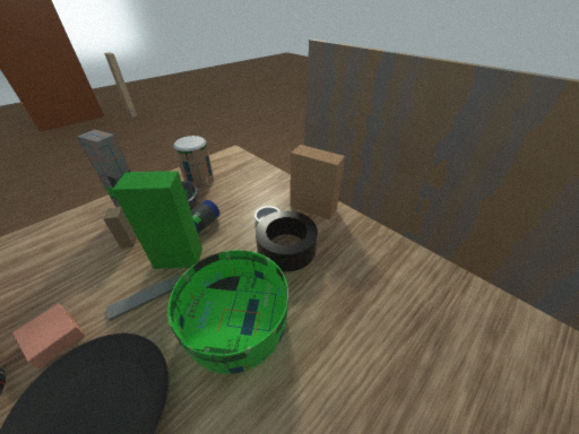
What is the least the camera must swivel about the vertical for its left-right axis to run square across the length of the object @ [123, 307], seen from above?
56°
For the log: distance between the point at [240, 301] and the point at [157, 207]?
7.5 in
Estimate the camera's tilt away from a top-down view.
49°
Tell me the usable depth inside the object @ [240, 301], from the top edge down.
2.4 in
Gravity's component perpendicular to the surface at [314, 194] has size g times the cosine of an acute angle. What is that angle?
90°
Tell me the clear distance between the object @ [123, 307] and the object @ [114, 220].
4.7 in
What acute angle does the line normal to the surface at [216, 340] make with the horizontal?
90°
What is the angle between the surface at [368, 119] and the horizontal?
90°
